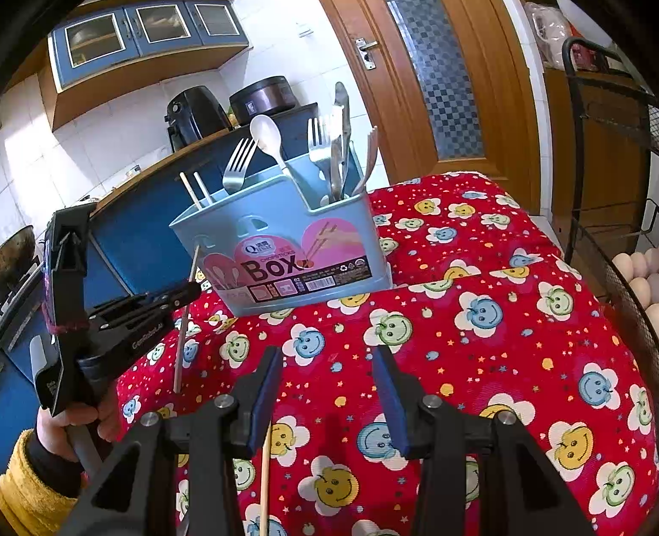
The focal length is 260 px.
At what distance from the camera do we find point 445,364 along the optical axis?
159mm

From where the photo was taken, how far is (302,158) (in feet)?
0.77

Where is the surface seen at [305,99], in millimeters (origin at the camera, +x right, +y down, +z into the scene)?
(-131, -948, 1244)

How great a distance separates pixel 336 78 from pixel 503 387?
1453mm

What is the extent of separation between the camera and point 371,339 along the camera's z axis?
0.20 m

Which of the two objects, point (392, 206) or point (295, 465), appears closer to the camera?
point (295, 465)

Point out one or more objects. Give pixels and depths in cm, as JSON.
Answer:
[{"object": "tabletop", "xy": [517, 331], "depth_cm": 15.0}]

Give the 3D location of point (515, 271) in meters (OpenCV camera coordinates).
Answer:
(0.162, 0.000, 0.186)

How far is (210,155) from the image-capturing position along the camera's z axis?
29.13 inches

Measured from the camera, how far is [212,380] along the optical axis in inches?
8.82

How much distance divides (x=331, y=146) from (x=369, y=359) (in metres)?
0.19

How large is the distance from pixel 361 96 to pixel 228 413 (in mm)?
1435

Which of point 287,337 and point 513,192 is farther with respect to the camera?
point 513,192

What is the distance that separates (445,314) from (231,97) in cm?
137.5

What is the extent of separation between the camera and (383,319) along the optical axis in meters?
0.21

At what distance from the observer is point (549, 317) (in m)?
0.15

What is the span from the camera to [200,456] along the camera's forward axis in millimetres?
48

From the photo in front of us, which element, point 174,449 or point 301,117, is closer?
point 174,449
